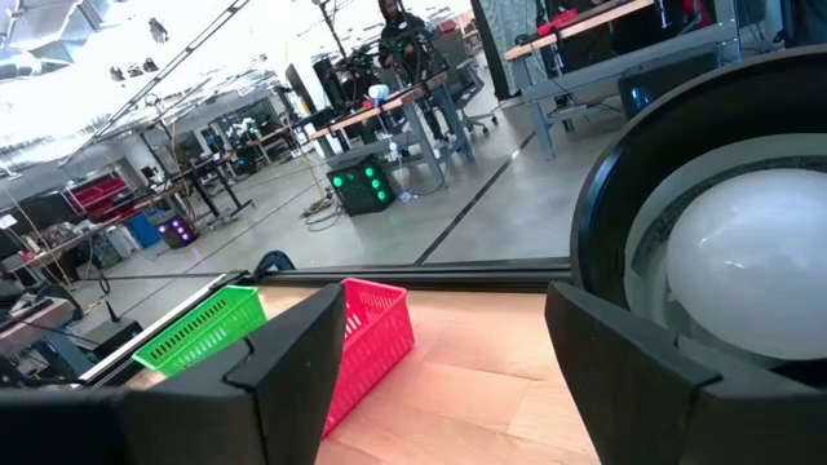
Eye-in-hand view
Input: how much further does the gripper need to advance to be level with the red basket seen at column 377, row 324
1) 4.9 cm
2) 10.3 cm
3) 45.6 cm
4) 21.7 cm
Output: 4) 21.7 cm
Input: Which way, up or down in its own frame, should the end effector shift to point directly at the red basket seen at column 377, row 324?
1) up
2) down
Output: 2) down
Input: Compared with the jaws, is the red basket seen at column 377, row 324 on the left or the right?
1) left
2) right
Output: 1) left
